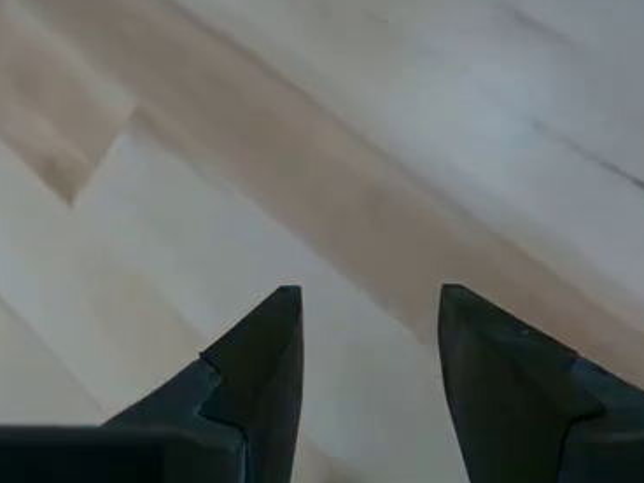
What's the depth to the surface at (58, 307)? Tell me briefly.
Looks like 19.5 cm.
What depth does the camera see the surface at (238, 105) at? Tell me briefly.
The depth is 17.7 cm.
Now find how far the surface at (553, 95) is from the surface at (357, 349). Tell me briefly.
I get 8.7 cm.
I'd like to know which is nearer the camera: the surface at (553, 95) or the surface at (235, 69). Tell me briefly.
The surface at (553, 95) is closest.
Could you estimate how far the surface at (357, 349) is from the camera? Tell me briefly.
Its depth is about 16.2 cm.
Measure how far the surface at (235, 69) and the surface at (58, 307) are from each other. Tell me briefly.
Close to 10.2 cm.
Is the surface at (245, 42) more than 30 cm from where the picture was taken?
No
